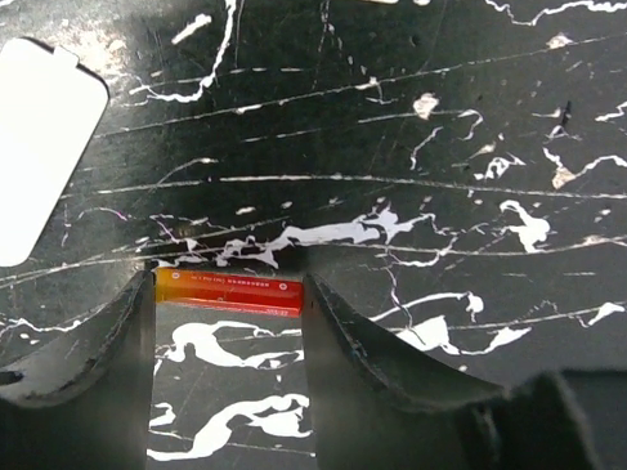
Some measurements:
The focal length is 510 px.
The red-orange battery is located 0.004 m from the end effector's fingertips.
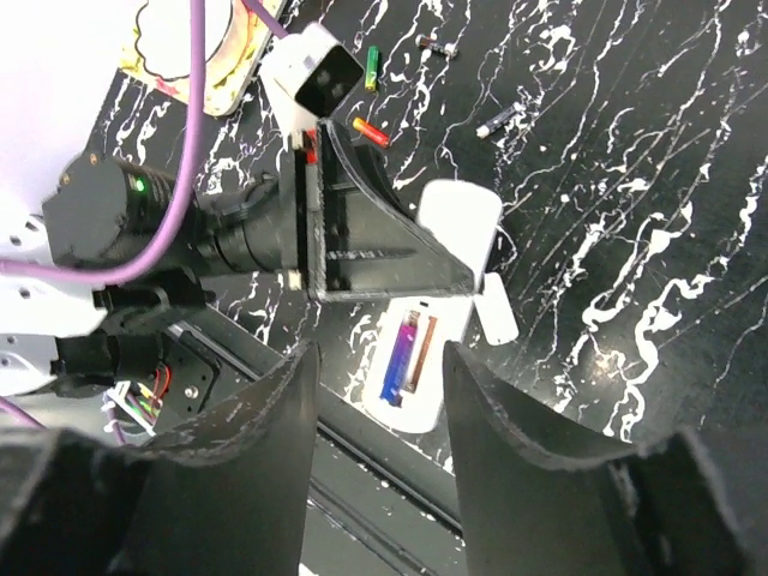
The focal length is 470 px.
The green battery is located 0.396 m from the end effector's fingertips.
